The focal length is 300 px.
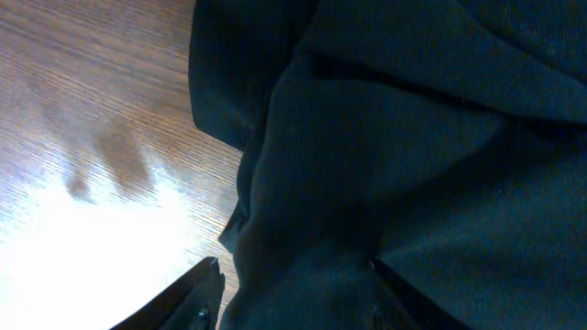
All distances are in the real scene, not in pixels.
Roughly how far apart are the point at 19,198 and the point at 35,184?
2.0 centimetres

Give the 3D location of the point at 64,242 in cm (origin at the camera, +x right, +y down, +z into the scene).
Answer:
(-16.7, 5.8, 21.7)

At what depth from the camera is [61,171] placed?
0.206 m

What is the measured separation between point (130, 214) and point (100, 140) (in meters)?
0.052

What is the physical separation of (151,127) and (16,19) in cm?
11.5

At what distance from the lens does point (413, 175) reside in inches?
5.00

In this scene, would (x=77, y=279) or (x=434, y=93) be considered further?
(x=77, y=279)

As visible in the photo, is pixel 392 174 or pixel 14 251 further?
pixel 14 251

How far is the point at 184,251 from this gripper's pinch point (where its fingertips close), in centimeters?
12.6

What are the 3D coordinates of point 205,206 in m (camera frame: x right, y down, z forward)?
(-0.054, 0.027, 0.188)

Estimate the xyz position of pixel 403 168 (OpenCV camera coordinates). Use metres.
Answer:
(0.048, 0.002, 0.127)

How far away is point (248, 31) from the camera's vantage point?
0.158 m

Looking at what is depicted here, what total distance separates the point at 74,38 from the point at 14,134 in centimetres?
8.6

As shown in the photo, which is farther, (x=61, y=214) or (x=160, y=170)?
(x=61, y=214)

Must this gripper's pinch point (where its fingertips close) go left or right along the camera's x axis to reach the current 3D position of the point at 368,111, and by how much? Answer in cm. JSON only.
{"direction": "right", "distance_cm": 3.4}

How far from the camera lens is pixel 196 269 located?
0.265 feet

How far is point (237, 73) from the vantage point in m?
0.162

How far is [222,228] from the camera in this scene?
0.188m

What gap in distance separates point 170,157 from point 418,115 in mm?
144

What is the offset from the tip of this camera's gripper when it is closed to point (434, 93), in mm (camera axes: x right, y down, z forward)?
(65, -67, 38)

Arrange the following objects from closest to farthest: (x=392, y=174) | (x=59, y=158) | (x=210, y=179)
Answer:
1. (x=392, y=174)
2. (x=210, y=179)
3. (x=59, y=158)

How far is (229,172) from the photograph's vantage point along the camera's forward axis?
0.591 ft

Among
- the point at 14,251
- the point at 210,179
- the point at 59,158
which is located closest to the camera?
the point at 210,179

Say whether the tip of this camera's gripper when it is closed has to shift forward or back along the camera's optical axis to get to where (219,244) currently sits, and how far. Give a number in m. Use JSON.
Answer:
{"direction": "forward", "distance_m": 0.096}

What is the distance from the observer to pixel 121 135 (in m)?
0.190

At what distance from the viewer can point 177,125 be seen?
0.595 ft

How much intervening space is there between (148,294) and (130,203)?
6.8cm
